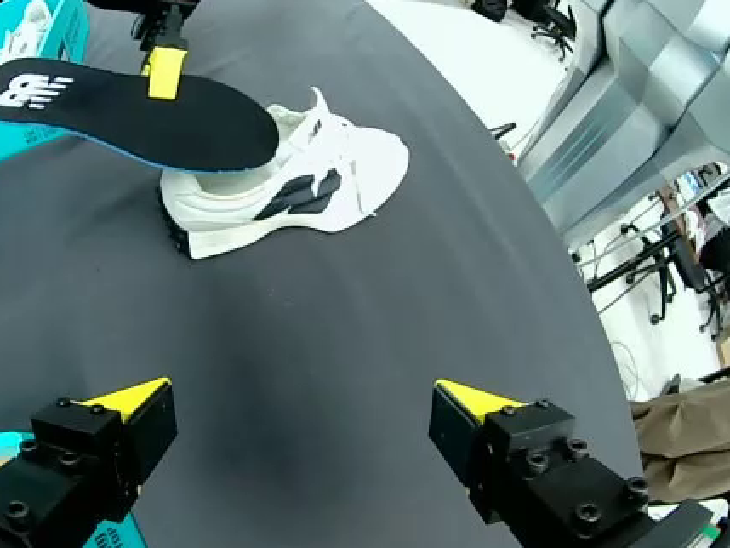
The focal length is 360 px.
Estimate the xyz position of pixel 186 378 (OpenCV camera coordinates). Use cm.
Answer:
(-16.2, 10.1, 29.5)

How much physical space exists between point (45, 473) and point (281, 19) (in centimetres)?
76.7

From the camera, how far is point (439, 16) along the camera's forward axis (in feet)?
8.132

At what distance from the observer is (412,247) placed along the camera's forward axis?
425mm

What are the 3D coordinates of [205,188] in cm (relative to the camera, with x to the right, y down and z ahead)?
(-14.3, -7.8, 29.5)

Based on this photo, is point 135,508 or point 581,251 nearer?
point 135,508

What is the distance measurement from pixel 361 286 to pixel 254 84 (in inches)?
13.70

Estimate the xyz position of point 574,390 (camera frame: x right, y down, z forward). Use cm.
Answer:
(29.5, 16.2, 42.0)

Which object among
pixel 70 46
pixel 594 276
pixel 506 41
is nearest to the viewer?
pixel 70 46

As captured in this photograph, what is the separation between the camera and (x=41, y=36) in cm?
29.3

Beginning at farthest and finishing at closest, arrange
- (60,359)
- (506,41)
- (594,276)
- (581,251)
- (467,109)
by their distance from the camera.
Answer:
(506,41) → (581,251) → (594,276) → (467,109) → (60,359)

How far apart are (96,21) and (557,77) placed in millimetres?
3574

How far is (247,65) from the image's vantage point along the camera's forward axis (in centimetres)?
48.3

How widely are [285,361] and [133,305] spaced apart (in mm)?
163

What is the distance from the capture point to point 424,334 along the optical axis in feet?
1.264

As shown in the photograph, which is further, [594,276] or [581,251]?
[581,251]

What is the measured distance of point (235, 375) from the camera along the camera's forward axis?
0.312m

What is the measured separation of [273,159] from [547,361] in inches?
16.08

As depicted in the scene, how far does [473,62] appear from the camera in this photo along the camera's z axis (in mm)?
2214

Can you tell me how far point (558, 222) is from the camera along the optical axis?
2.760 ft

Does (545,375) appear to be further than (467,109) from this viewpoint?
No

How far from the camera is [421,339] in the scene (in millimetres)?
382

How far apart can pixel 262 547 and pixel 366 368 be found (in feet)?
0.683
